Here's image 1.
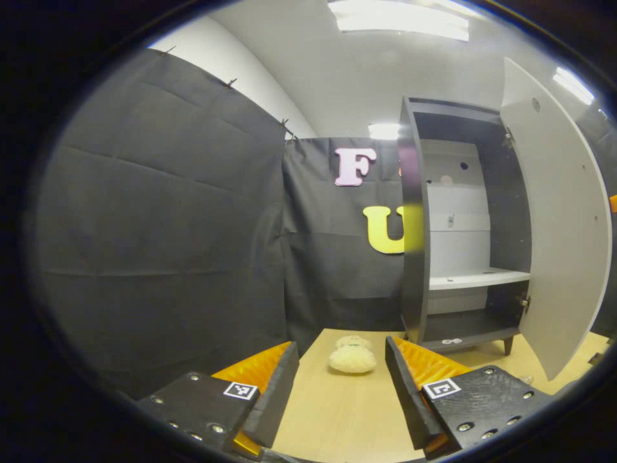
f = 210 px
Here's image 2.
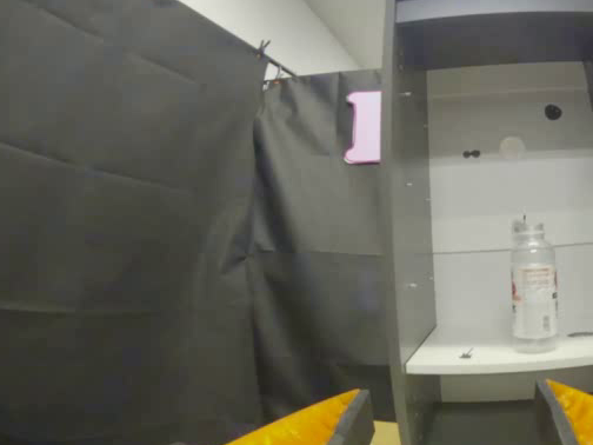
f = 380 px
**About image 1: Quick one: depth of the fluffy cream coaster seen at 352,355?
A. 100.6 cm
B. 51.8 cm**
B.

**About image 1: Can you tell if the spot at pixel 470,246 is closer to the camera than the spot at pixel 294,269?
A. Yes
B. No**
A.

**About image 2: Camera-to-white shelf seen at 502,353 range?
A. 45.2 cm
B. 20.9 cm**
A.

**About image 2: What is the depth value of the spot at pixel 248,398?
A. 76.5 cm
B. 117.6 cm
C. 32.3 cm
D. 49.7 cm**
B.

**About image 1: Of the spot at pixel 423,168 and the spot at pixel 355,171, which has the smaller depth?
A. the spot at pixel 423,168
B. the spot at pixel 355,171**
A.

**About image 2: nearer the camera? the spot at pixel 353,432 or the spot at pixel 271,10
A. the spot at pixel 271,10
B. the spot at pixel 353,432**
B.

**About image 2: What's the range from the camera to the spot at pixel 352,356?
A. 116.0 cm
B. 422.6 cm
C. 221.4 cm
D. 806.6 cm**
A.

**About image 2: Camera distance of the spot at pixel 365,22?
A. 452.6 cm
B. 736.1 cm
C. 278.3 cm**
C.

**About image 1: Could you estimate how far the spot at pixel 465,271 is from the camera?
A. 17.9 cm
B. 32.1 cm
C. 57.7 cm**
C.

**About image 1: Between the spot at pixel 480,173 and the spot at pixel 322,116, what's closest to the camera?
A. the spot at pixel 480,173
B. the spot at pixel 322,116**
A.

